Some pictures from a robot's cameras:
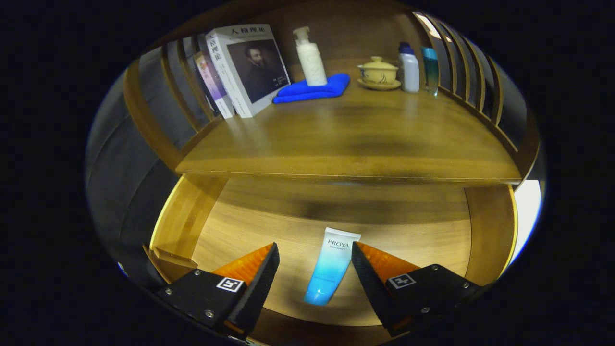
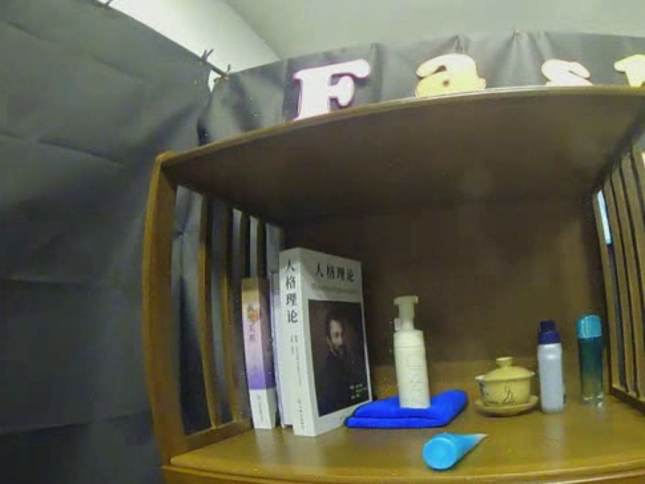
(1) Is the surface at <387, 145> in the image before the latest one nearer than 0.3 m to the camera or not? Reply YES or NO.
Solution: YES.
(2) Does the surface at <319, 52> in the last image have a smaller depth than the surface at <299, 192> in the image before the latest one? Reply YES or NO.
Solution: NO.
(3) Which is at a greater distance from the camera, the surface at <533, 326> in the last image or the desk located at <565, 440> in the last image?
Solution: surface at <533, 326> in the last image
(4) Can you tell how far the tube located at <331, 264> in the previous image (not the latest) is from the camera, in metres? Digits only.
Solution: 0.159
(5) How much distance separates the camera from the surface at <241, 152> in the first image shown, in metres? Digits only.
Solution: 0.171
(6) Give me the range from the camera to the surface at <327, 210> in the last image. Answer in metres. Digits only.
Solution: 0.701
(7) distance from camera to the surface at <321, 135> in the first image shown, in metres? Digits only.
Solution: 0.155
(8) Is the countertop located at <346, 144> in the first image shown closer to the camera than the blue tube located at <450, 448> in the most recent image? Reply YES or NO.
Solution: YES.
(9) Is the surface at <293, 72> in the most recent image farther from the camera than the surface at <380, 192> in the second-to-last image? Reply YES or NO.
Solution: YES.
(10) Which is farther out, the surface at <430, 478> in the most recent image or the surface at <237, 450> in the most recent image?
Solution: surface at <237, 450> in the most recent image
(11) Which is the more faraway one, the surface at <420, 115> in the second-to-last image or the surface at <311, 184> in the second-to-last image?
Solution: surface at <311, 184> in the second-to-last image
